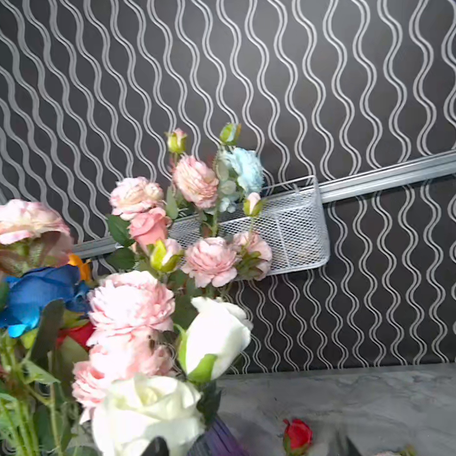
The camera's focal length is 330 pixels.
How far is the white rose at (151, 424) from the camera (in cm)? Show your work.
True span ≈ 5.3 cm
Edges: (92, 428), (203, 421)
Span in the image = √((203 − 92)² + (428 − 421)²) = 111 px
Depth = focal length × true span ÷ span in the image = 330 × 5.3 ÷ 111 = 15.8 cm
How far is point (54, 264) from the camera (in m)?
0.290
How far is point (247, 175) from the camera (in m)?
0.467
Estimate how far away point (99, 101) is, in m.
0.667
